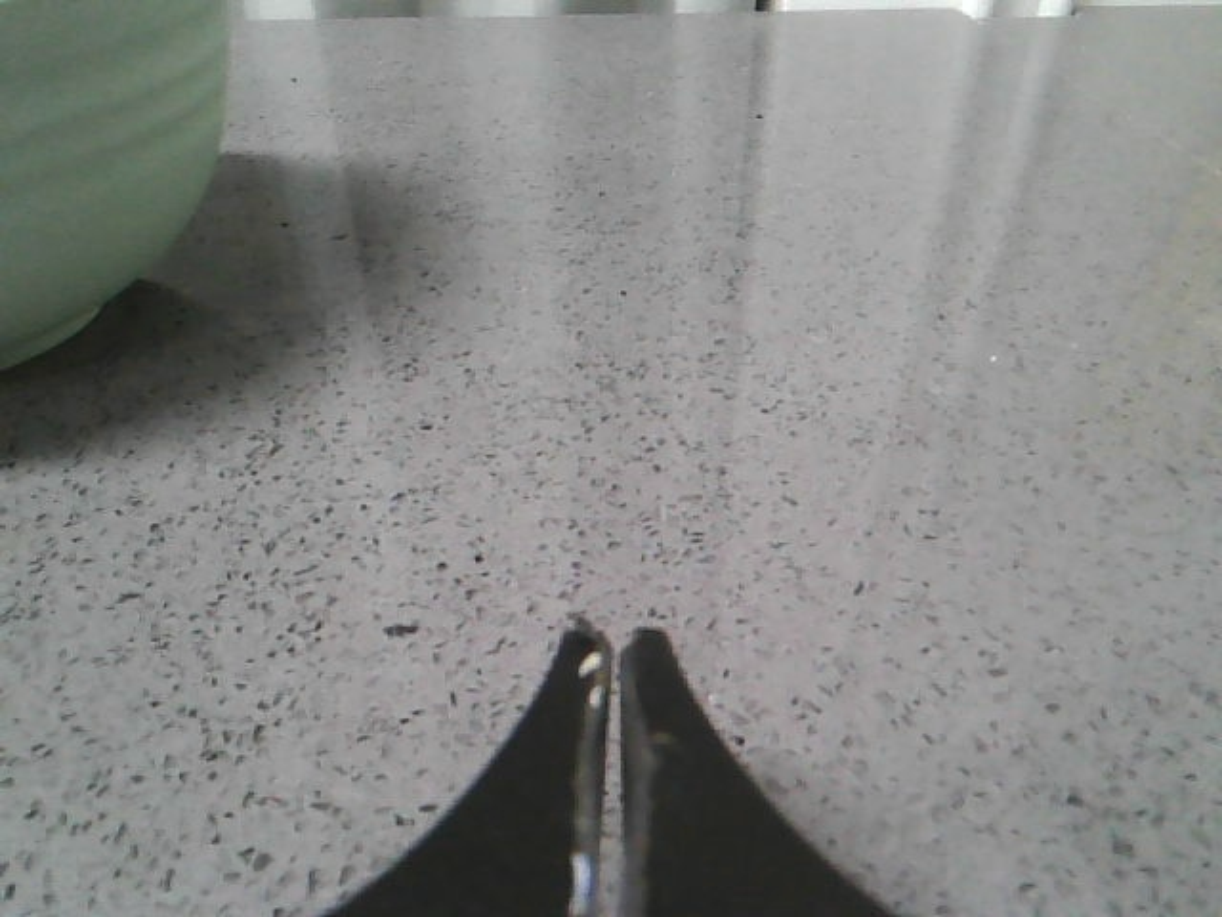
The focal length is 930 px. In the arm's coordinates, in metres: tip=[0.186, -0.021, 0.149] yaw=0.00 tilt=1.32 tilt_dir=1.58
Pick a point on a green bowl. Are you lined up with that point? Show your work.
Green bowl: at (111, 85)
Going straight down, the gripper lands at: (634, 864)
Gap right in the image ≈ -0.103 m
Gap up in the image ≈ 0.130 m
Image right, in the arm's axes = (cos(yaw), sin(yaw)) = (cos(0.00), sin(0.00)) = (1.000, 0.000)
Image up, in the arm's axes = (-sin(yaw), cos(yaw)) = (0.000, 1.000)
Move = gap right · image right + gap up · image up = -0.103 · (1.000, 0.000) + 0.130 · (0.000, 1.000) = (-0.103, 0.130) m
Target = tip + move = (0.186, -0.021) + (-0.103, 0.130) = (0.083, 0.109) m
Distance to move = √((-0.103)² + 0.130²) = 0.166 m
Lined up (within 0.02 m)? 0.166 ≥ 0.02, so no
